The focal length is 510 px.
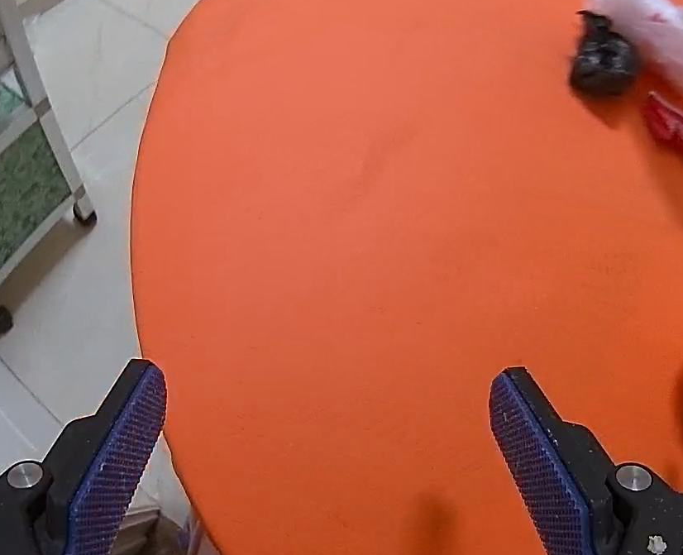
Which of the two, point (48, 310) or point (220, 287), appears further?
point (48, 310)

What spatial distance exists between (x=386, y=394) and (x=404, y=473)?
29 millimetres

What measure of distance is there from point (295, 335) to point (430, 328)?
5.1 centimetres

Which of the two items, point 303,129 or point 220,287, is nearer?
point 220,287

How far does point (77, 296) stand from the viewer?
915mm

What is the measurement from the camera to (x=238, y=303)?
0.181m

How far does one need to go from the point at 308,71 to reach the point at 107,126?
1.040 metres

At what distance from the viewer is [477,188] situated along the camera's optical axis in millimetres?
226

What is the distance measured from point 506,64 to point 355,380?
0.199m

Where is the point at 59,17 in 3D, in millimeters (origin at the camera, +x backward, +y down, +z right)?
(-1220, -739, -820)

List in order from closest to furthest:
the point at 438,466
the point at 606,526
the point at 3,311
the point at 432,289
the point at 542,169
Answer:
the point at 606,526
the point at 438,466
the point at 432,289
the point at 542,169
the point at 3,311

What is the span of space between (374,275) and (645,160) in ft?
0.606

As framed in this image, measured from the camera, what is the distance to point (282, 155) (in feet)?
0.691

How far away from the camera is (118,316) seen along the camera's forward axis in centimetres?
92.0

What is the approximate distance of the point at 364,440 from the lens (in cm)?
17.2

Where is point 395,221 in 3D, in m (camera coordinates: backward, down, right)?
(-0.210, -0.022, 0.022)

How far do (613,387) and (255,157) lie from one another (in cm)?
17.9

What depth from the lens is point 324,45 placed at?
0.805 feet

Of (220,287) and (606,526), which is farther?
(220,287)

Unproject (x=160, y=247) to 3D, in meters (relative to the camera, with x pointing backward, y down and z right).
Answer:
(-0.181, -0.010, -0.065)

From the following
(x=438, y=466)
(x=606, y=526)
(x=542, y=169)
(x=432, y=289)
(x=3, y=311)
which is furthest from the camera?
(x=3, y=311)

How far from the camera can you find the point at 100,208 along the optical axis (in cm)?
100.2

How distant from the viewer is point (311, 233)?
0.650 feet
